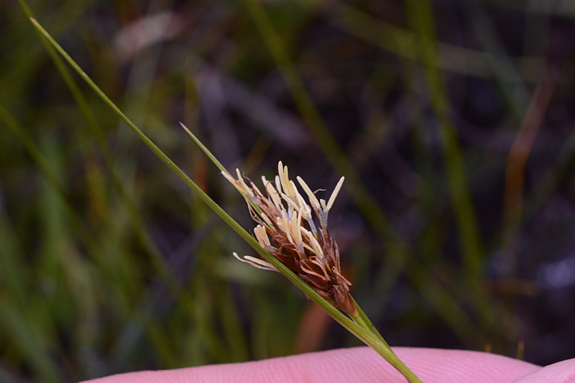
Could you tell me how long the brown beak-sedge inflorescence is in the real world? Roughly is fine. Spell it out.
Twelve millimetres.
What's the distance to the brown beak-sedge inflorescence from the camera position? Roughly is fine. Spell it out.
Thirty-six millimetres.
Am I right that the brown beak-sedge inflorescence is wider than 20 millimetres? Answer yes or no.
No.
